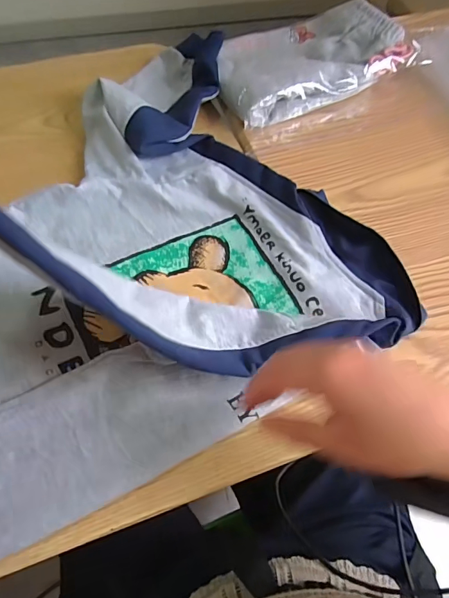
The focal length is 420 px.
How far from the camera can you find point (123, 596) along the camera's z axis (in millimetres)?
428

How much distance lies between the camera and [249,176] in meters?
0.483

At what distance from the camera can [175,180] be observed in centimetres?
48.5

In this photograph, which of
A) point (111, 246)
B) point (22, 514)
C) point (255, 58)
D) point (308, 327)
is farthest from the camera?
point (255, 58)

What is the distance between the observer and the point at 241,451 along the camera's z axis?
1.165 feet

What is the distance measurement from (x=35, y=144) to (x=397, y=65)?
487 mm

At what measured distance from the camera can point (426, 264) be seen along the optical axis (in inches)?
17.99

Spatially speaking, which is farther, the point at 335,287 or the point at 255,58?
the point at 255,58

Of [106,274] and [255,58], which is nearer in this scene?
[106,274]

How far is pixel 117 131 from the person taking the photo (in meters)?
0.481

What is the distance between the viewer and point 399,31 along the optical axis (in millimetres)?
559

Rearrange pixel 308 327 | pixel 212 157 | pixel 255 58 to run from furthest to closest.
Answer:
pixel 255 58 > pixel 212 157 > pixel 308 327

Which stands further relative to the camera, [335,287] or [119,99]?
[119,99]

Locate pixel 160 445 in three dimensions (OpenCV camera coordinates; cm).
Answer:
(-5.2, 12.1, 34.9)

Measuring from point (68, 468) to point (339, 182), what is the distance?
418mm

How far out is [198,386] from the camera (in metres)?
0.380

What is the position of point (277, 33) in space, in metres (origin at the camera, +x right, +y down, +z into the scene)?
(0.075, -0.374, 0.594)

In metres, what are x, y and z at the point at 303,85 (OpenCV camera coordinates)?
(0.097, -0.263, 0.522)

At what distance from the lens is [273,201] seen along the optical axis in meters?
0.467

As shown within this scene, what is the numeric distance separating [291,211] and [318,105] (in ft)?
0.585

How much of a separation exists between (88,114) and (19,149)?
0.370 ft

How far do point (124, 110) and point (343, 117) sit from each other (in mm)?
287

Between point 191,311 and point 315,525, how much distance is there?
1.160 ft
